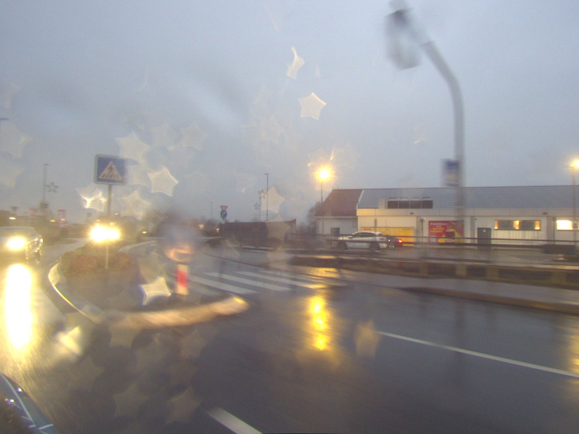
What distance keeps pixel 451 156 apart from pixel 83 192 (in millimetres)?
10603

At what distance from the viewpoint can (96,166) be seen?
35.1ft

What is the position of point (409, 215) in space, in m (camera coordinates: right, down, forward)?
(12.71, -0.14, 37.63)

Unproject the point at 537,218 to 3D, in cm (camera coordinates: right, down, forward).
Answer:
(2410, 18, 3418)

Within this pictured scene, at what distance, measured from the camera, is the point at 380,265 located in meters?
14.2

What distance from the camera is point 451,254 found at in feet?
41.6

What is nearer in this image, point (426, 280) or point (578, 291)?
point (578, 291)

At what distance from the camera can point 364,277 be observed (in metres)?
11.6

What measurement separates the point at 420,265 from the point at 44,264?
15.5 meters

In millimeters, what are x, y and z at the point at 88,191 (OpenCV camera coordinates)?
(-5774, -721, 10618)

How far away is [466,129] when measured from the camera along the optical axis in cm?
1006

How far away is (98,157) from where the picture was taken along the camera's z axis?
422 inches

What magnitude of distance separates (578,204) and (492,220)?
751 cm

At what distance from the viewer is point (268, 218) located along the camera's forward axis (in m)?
46.7

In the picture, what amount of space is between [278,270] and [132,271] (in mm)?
5136

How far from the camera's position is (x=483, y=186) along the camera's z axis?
9.82 meters

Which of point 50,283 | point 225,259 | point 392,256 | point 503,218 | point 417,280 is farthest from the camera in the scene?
point 503,218

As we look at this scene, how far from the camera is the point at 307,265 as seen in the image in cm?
1464

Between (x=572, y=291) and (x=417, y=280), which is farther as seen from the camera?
(x=417, y=280)

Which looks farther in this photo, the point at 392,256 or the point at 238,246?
the point at 392,256

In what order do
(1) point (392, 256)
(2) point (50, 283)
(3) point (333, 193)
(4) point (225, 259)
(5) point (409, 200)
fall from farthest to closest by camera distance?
1. (3) point (333, 193)
2. (5) point (409, 200)
3. (1) point (392, 256)
4. (2) point (50, 283)
5. (4) point (225, 259)

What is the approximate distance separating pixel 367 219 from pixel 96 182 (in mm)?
31665

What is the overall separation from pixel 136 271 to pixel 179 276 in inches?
50.9
